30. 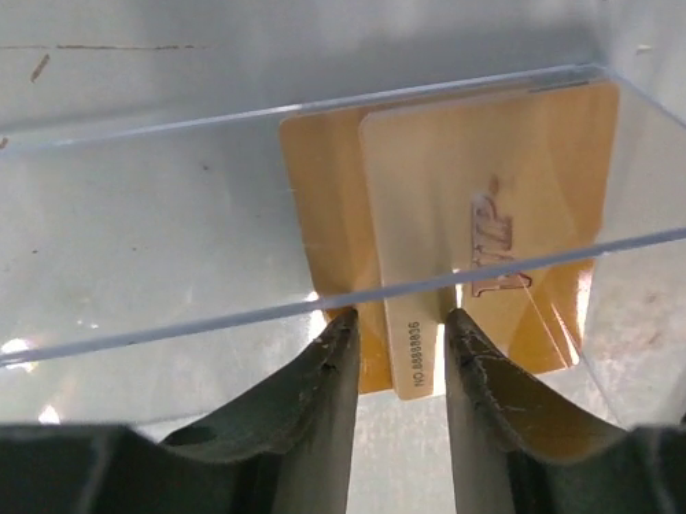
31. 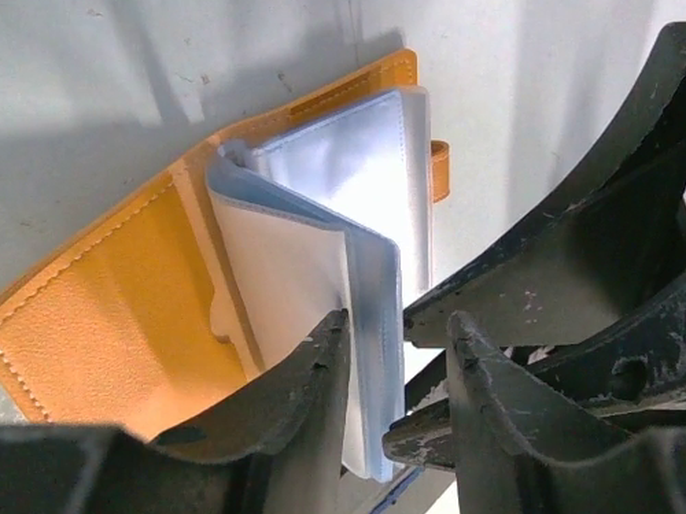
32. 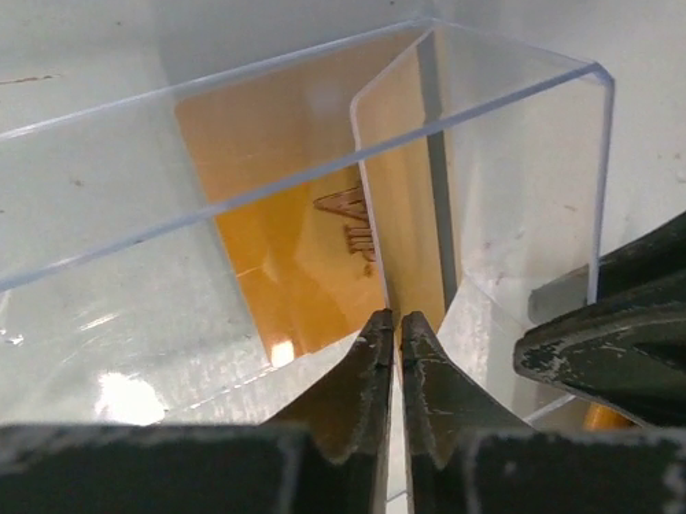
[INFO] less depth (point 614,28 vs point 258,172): point 258,172
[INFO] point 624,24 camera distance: 7.0 inches
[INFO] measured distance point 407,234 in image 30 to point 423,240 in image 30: 0.2 inches
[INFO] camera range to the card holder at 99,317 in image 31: 6.6 inches
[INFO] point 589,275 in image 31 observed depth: 6.3 inches
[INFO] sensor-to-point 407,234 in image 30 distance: 5.3 inches
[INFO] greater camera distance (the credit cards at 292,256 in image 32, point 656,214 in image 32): point 656,214 in image 32
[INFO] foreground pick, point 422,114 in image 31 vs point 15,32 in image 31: point 15,32 in image 31
